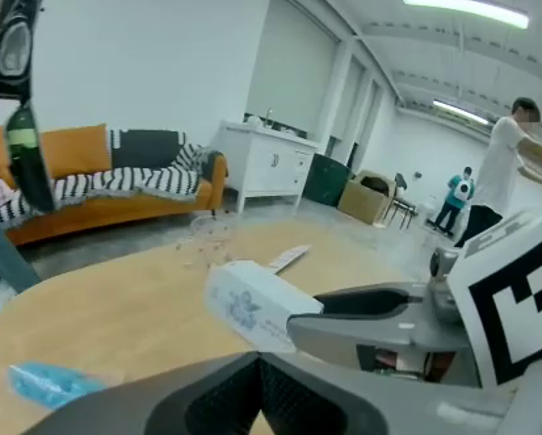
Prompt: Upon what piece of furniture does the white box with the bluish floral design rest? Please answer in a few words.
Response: A light wooden table

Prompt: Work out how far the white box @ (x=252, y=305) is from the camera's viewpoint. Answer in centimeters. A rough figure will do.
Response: About 17 centimetres from the camera.

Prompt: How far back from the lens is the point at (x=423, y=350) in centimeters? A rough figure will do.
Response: Roughly 8 centimetres.

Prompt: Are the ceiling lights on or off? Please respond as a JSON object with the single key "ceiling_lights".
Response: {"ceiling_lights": "on"}

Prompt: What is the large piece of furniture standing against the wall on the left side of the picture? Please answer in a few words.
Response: An orange sofa

